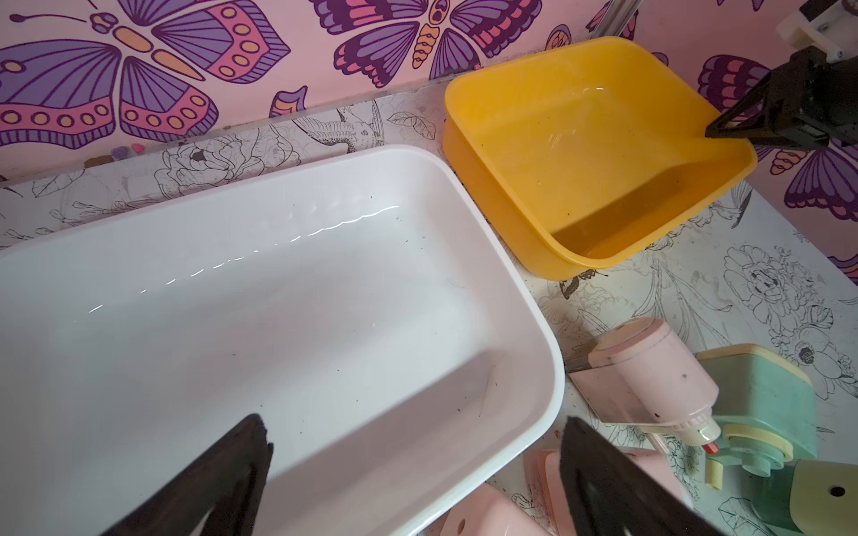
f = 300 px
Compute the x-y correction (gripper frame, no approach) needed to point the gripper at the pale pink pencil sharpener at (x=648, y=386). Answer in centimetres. 16.1 cm to the right, then 7.6 cm down
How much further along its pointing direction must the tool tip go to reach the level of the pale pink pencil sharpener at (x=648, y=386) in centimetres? 8.6 cm
